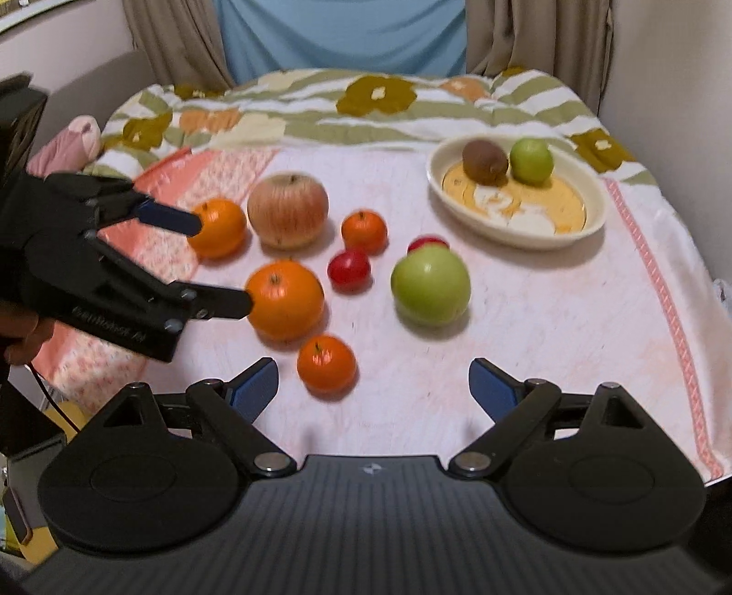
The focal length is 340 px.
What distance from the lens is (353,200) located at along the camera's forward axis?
0.348 meters

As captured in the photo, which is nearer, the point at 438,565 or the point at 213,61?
the point at 438,565

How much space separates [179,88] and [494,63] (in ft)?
4.374

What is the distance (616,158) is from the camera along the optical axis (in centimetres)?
67.6

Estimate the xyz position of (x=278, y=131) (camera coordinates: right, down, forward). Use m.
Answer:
(-0.254, -0.419, 0.851)

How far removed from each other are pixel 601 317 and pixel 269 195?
0.291m

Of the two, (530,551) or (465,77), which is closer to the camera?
(530,551)

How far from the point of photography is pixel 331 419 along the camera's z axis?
0.201m

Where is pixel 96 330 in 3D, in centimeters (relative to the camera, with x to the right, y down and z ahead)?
(-10.9, 1.9, 10.2)

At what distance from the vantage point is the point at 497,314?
0.245 meters

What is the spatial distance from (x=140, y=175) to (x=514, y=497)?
1.660 feet

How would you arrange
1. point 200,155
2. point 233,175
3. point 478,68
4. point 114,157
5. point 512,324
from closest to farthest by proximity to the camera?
point 512,324, point 233,175, point 200,155, point 114,157, point 478,68

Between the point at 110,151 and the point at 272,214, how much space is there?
1.000 m

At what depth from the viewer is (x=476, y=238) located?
29.9 cm

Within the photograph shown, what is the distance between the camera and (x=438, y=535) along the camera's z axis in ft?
0.128

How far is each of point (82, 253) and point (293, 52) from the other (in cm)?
162.2

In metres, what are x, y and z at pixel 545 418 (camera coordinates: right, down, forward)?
(0.043, 0.033, 0.071)

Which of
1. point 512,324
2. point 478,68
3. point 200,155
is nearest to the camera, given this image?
point 512,324

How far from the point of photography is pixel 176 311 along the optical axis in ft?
0.433

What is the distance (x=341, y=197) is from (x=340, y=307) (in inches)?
5.68

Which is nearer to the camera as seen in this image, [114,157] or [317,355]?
[317,355]

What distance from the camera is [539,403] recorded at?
0.078 meters

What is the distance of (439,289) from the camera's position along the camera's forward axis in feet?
0.703
